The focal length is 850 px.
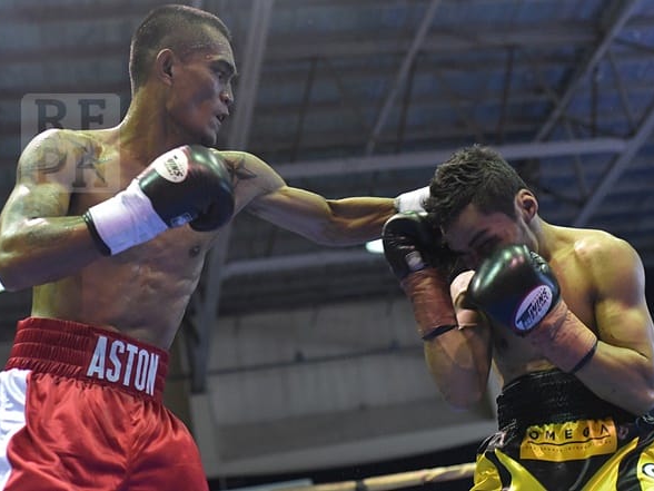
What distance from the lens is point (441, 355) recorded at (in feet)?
6.61

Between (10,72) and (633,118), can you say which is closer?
(10,72)

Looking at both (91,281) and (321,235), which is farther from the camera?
(321,235)

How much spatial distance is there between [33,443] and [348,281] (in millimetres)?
9607

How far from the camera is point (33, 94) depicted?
22.4 ft

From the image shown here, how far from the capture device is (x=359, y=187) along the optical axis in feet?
30.0

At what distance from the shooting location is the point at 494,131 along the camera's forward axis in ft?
27.7

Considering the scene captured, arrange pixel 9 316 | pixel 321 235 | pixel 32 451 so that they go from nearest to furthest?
pixel 32 451
pixel 321 235
pixel 9 316

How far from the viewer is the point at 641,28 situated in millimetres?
7569

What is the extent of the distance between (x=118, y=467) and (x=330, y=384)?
31.7 ft

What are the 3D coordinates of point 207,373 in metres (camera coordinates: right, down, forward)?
(-1.52, 1.62, 10.81)

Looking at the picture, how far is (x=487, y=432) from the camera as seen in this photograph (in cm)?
1061

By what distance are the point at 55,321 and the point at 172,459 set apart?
1.27 ft

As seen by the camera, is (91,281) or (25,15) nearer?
(91,281)

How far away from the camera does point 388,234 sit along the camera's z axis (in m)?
2.15

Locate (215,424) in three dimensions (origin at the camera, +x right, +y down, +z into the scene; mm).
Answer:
(-1402, 2246, 10674)

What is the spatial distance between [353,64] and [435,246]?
5.66m

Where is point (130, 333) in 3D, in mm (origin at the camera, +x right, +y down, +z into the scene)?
(-436, 195, 1892)

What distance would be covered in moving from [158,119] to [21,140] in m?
5.55

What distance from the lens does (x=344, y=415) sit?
36.5 feet

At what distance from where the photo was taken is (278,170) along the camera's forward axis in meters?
7.52

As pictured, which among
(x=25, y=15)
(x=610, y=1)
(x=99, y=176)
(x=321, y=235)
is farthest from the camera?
(x=610, y=1)

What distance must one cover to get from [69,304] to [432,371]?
0.86 m
